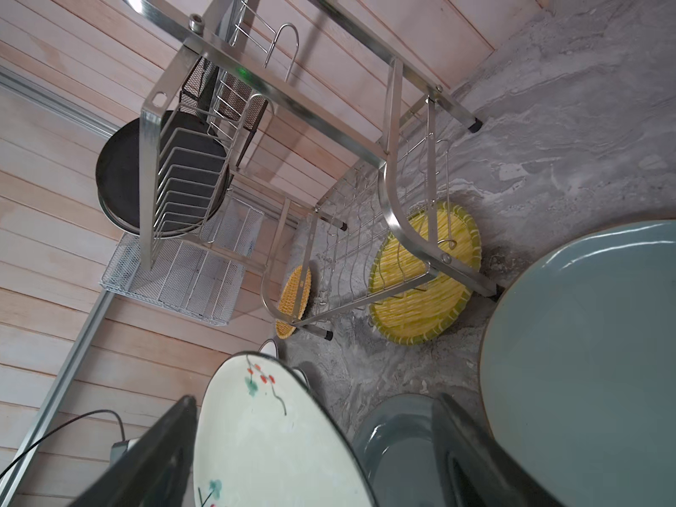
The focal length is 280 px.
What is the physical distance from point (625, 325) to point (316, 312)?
0.479m

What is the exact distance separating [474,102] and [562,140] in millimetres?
165

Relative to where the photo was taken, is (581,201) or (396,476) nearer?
(581,201)

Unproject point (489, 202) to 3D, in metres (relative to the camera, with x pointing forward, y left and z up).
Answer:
(0.345, -0.172, 0.056)

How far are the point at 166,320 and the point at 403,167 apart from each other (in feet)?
2.332

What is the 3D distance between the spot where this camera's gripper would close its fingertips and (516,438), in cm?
22.2

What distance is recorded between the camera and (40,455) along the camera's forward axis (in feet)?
1.861

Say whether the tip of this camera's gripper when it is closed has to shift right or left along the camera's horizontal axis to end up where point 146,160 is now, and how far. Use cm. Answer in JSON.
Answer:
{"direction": "left", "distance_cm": 13.2}

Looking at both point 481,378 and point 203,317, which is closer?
point 481,378

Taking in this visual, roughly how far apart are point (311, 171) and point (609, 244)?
660 millimetres

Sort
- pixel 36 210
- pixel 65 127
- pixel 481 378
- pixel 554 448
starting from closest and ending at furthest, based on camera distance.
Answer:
pixel 554 448, pixel 481 378, pixel 36 210, pixel 65 127

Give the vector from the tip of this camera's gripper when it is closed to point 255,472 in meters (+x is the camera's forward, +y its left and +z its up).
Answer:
(0.070, 0.039, -0.071)

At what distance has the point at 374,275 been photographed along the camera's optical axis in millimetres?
446

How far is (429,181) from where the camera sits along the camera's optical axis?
0.315 m

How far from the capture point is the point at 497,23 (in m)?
0.426

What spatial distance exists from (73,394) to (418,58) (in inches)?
38.69

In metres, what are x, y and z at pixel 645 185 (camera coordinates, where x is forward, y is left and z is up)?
(0.236, -0.230, 0.048)

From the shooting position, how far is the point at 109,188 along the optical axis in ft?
1.128

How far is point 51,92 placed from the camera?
69.0cm

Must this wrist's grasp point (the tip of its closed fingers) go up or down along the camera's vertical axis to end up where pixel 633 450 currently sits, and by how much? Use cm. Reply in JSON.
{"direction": "down", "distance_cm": 6.3}

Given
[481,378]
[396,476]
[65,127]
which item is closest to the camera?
[481,378]

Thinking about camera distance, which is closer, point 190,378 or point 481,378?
point 481,378

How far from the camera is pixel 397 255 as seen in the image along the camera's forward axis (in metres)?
0.426

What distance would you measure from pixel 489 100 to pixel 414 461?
426 mm

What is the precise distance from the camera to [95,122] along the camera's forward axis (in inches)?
28.93

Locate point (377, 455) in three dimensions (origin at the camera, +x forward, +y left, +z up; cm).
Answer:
(33.1, -4.3, -21.4)

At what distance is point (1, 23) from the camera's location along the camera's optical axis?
21.63 inches
